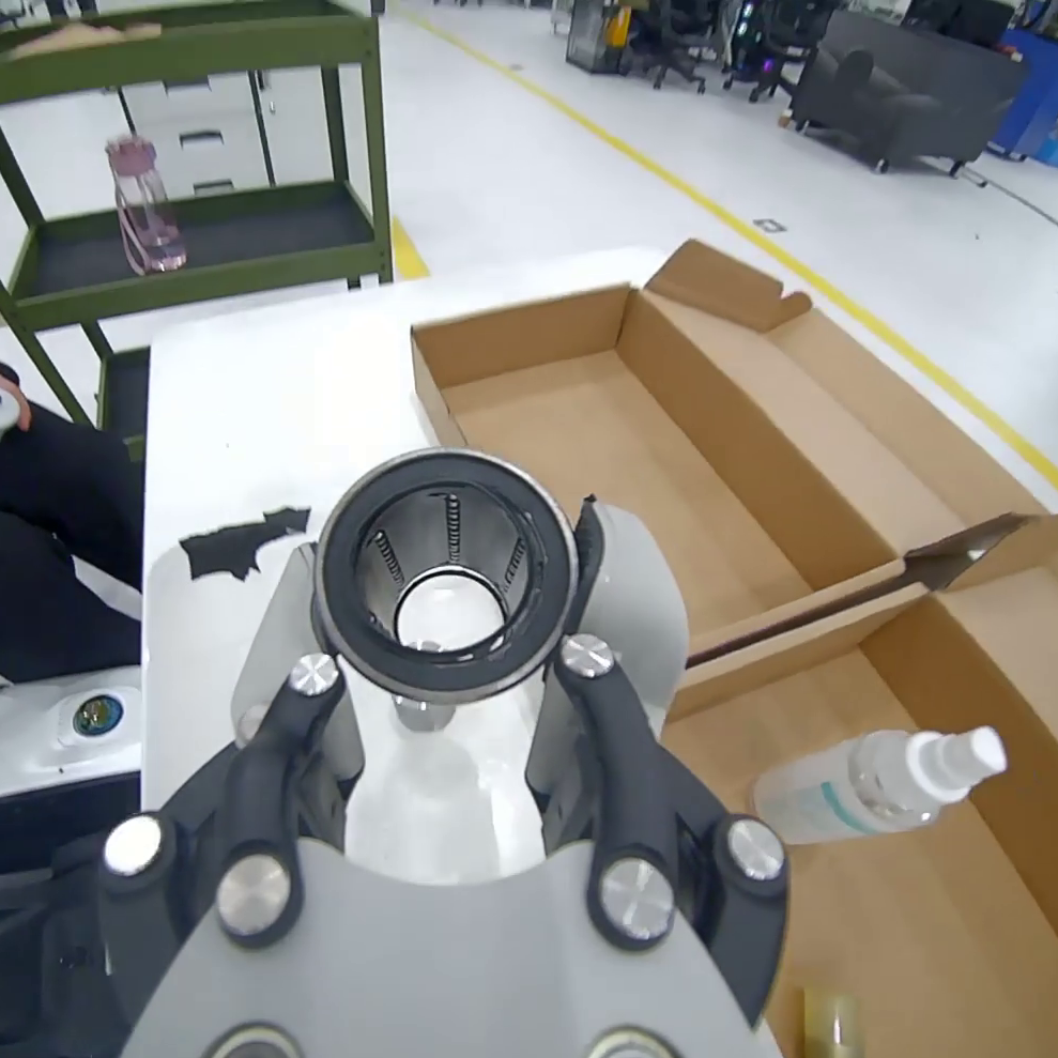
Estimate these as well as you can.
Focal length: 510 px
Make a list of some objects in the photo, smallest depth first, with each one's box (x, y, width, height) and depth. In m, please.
clear spray bottle: [752, 726, 255, 118], 0.187 m
black tape piece: [180, 507, 130, 74], 0.266 m
pink water bottle: [107, 135, 80, 140], 0.937 m
gray sofa: [791, 11, 236, 163], 2.280 m
black office chair: [619, 0, 96, 93], 3.234 m

